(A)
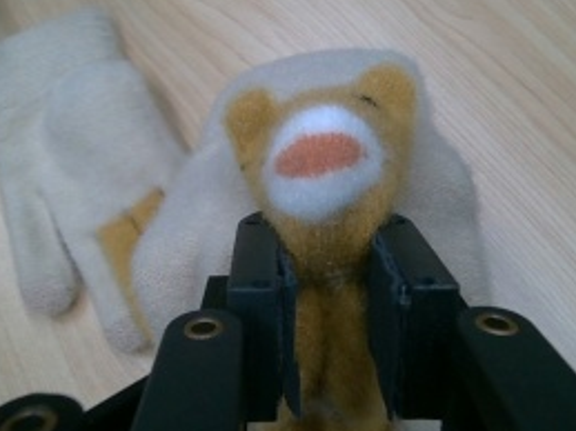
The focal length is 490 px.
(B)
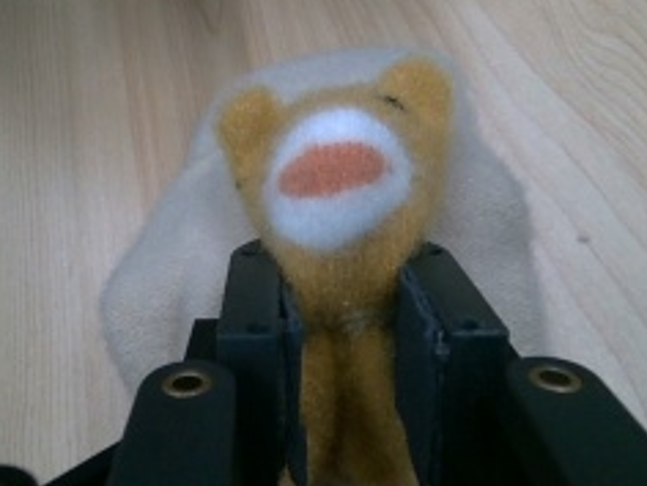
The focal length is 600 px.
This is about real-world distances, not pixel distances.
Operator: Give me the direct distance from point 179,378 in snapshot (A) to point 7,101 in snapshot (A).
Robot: Approximately 24.8 cm.
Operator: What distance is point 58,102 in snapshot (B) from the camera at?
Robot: Approximately 24.8 cm.
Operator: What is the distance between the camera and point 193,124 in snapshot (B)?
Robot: Approximately 24.0 cm.
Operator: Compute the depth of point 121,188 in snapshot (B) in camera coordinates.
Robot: Approximately 22.9 cm.
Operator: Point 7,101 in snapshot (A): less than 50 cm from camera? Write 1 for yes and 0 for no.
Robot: 1
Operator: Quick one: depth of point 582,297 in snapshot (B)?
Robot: Approximately 20.4 cm.
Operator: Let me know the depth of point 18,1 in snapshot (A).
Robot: Approximately 29.6 cm.
